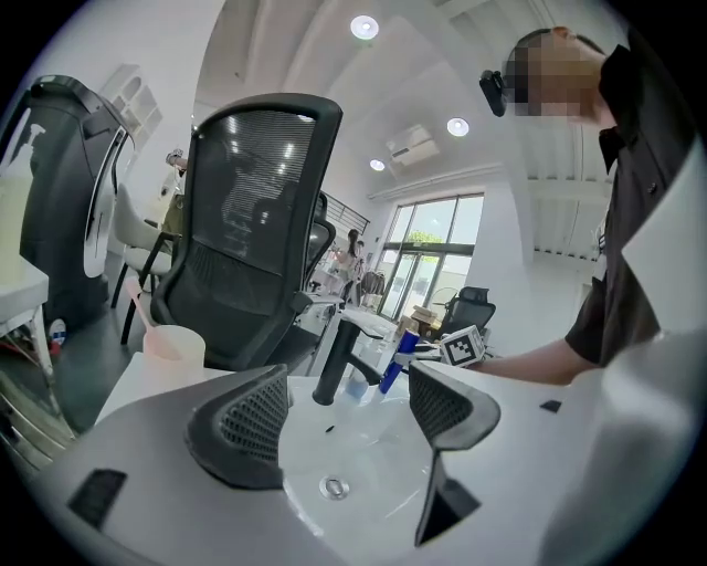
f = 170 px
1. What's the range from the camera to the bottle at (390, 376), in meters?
0.38 m
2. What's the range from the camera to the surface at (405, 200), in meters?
5.30 m
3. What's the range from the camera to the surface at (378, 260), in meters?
5.62 m
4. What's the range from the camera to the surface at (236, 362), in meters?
0.27 m
